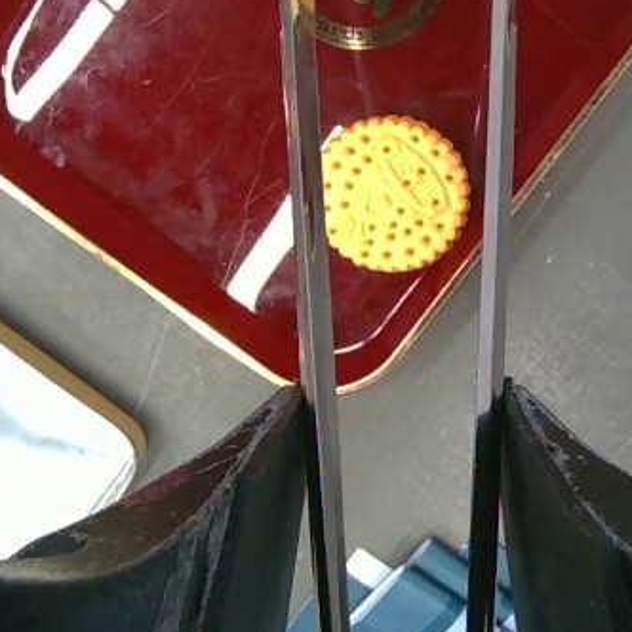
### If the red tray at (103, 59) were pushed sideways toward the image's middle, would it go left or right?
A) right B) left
A) right

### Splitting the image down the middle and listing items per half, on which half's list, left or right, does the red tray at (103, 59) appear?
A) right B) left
B) left

